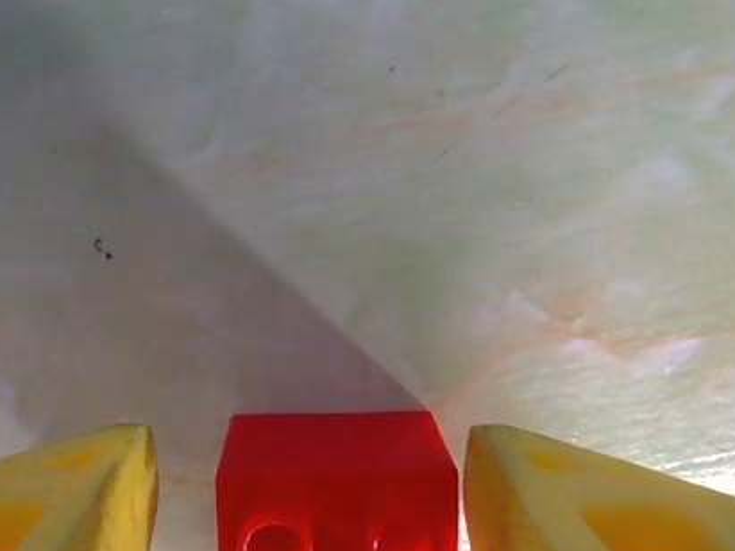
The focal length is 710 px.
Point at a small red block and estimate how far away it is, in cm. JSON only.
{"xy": [337, 510], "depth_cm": 8.8}
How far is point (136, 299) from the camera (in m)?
0.107
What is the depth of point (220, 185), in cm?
10.6
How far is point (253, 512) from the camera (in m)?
0.088
